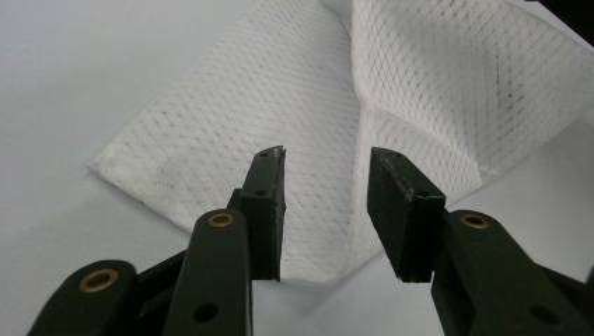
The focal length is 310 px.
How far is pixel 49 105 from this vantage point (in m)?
0.138

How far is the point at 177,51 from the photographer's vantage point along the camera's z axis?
6.82 inches

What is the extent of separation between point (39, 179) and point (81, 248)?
35 millimetres

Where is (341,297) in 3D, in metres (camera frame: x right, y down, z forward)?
(0.021, 0.062, 0.145)

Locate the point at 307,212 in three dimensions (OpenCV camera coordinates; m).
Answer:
(0.005, 0.023, 0.158)

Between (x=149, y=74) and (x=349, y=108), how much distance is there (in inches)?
4.71

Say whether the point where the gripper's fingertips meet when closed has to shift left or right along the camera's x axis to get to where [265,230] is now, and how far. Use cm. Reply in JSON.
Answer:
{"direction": "left", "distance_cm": 1.8}

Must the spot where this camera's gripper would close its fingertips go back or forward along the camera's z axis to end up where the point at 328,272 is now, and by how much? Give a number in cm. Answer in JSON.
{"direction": "forward", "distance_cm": 3.6}

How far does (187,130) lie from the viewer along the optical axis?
0.507 feet

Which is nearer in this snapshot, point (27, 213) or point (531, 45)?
point (27, 213)

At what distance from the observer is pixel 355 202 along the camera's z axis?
16.6 centimetres

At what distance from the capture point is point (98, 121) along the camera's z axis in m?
0.142

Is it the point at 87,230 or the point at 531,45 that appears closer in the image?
the point at 87,230

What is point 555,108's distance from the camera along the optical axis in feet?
0.658

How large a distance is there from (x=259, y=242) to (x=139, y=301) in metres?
0.030

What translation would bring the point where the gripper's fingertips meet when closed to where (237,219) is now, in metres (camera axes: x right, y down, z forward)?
(-0.024, 0.010, -0.037)

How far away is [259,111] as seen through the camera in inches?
6.87

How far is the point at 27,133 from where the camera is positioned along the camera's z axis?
5.14 inches

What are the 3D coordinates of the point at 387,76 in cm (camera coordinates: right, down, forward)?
(6.0, -6.1, 20.2)

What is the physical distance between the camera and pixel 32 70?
0.143 meters

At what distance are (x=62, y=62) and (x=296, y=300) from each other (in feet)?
0.529

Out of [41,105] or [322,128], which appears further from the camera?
[322,128]

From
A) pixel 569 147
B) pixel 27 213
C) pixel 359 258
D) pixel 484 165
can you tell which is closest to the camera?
pixel 27 213

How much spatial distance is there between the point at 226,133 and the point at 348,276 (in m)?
0.096

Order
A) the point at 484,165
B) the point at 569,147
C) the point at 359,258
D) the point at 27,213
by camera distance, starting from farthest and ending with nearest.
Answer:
the point at 569,147 → the point at 484,165 → the point at 359,258 → the point at 27,213

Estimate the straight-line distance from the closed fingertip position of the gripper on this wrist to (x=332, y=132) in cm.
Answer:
7.9

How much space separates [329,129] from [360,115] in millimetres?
25
